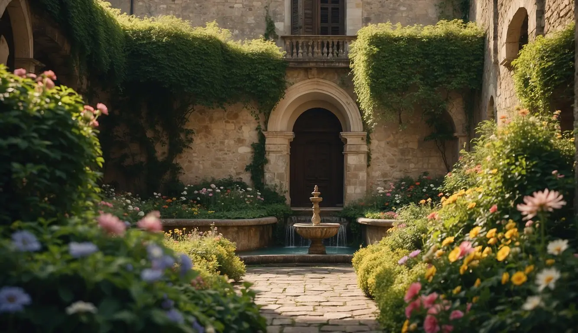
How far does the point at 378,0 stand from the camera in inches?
594

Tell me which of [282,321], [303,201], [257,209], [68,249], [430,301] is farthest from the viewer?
[303,201]

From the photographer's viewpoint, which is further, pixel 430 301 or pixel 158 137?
pixel 158 137

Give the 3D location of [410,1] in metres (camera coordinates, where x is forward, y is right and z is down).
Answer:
(15.07, 2.95, -4.00)

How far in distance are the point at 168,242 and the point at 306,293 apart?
1.63m

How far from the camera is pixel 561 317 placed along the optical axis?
299 centimetres

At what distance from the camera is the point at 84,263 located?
8.22ft

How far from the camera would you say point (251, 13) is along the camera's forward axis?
598 inches

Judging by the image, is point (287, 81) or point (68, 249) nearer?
point (68, 249)

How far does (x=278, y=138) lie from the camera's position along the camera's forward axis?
564 inches

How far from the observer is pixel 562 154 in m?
5.12

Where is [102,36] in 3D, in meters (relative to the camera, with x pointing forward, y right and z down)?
(11.17, -3.36, -2.34)

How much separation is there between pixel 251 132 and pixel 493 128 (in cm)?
726

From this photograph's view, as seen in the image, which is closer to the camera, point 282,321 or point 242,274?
point 282,321

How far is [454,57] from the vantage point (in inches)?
515

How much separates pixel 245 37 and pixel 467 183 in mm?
9458

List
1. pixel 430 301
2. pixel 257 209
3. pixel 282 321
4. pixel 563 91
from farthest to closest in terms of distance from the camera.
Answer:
pixel 257 209, pixel 563 91, pixel 282 321, pixel 430 301

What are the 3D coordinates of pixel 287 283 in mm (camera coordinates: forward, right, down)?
(7598, -19, 1437)

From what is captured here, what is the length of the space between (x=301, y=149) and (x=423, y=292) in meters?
11.7

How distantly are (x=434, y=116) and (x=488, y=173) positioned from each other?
905 cm

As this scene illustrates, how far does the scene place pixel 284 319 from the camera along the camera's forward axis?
17.4ft

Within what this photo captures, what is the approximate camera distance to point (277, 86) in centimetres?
1412

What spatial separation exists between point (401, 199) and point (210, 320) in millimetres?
10450
